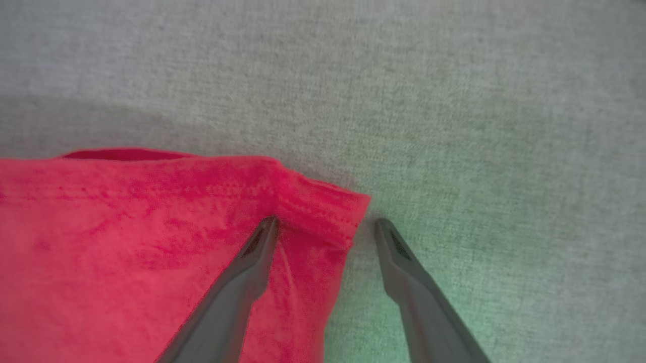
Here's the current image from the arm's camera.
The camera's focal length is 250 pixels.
Query: Distance of the point at (x=377, y=150) from the lens, in centimetres? Digits only.
Result: 11
Query: In this picture, how far from the camera is the point at (x=308, y=92), in centimetres? Digits only.
Result: 11
Query: How much distance separates the camera from the point at (x=392, y=61), in centimetres? Digits only.
Result: 11
Query: quick q: the point at (x=550, y=253) under 7.2 centimeters from the cam? Reply YES or NO.
Result: NO
